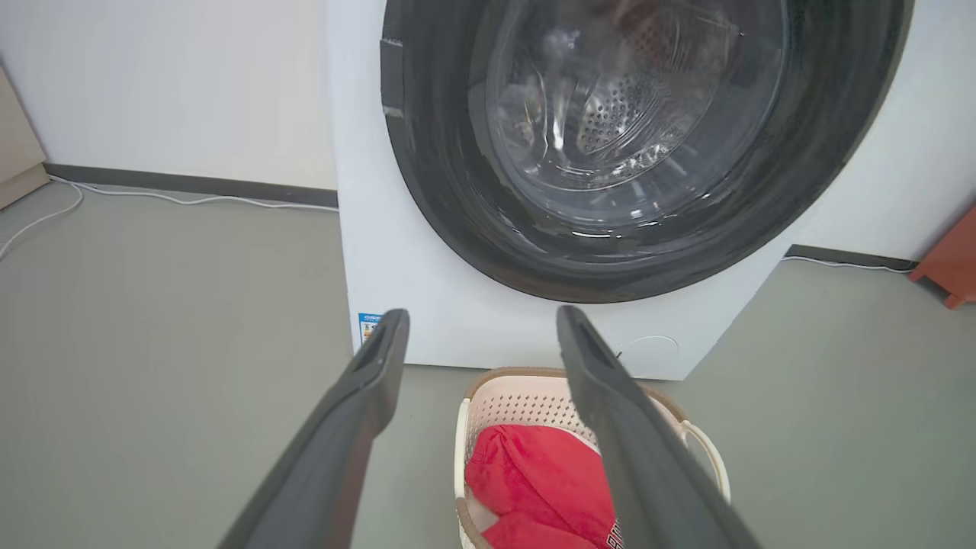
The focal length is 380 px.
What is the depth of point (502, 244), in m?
0.458
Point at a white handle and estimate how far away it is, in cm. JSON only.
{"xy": [692, 428], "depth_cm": 48.0}
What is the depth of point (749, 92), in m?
0.386
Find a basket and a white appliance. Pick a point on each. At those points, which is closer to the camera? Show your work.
Basket: pixel (516, 395), depth ≈ 54.0 cm
White appliance: pixel (595, 147), depth ≈ 43.8 cm
Comparison: 43.8 < 54.0
Closer: white appliance
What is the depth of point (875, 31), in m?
0.310
